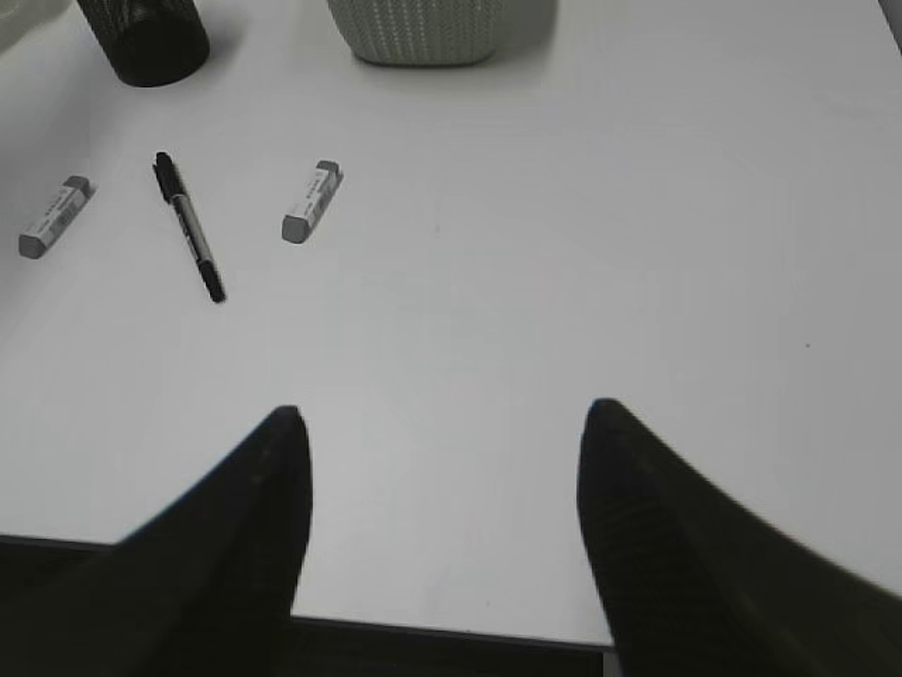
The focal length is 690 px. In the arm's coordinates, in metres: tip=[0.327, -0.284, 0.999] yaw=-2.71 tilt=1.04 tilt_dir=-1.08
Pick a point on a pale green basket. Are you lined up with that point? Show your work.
Pale green basket: at (424, 28)
Where the gripper would land, going straight down: (493, 664)
Gap right in the image ≈ -0.026 m
Gap up in the image ≈ 0.396 m
Image right, in the arm's axes = (cos(yaw), sin(yaw)) = (cos(-2.71), sin(-2.71)) = (-0.908, -0.418)
Image up, in the arm's axes = (-sin(yaw), cos(yaw)) = (0.418, -0.908)
Move = gap right × image right + gap up × image up = -0.026 × (-0.908, -0.418) + 0.396 × (0.418, -0.908) = (0.189, -0.349) m
Target = tip + move = (0.327, -0.284) + (0.189, -0.349) = (0.516, -0.633) m
Length of the move = √(0.189² + (-0.349)²) = 0.397 m
Lined up (within 0.02 m)? 0.397 ≥ 0.02, so no
